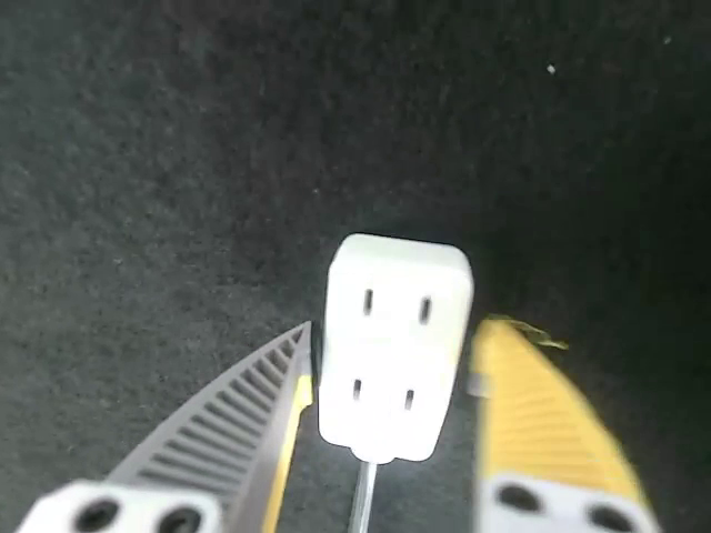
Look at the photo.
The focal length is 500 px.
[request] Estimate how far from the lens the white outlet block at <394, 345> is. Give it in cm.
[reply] 12.2 centimetres or so.
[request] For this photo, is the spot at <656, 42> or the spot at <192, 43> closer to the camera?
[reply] The spot at <656, 42> is nearer.
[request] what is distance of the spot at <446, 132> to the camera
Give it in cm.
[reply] I'd estimate 13.2 centimetres.
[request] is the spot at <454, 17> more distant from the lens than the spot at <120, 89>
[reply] No.
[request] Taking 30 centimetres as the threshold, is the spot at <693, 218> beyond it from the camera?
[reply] No.
